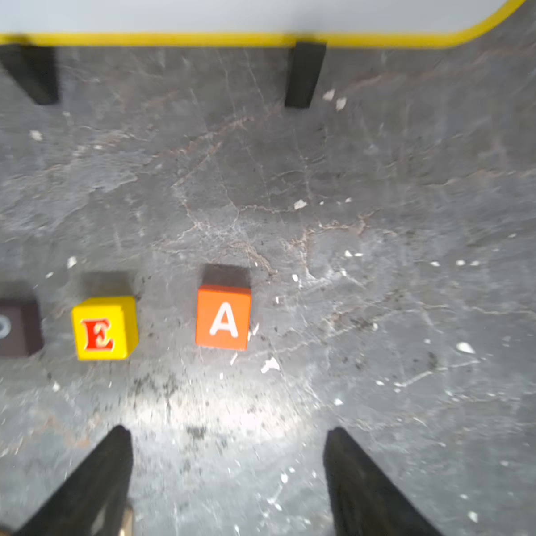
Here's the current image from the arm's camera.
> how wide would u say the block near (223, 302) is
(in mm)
29
